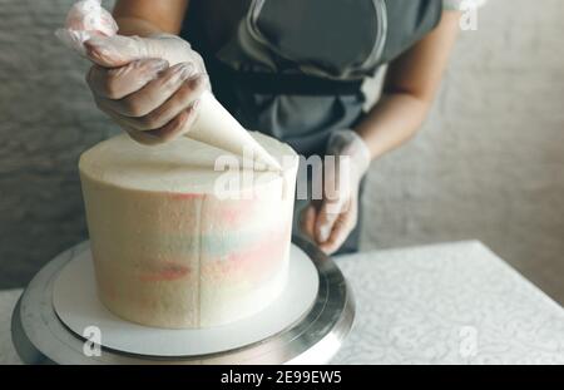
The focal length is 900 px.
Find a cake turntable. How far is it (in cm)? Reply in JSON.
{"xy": [255, 340], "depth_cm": 81.0}
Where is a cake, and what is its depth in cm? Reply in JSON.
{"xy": [187, 231], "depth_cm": 79.6}
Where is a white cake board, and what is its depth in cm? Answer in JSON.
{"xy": [181, 342], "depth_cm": 80.5}
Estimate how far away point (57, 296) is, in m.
0.85
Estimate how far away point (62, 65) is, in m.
1.12
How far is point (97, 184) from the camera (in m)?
0.80
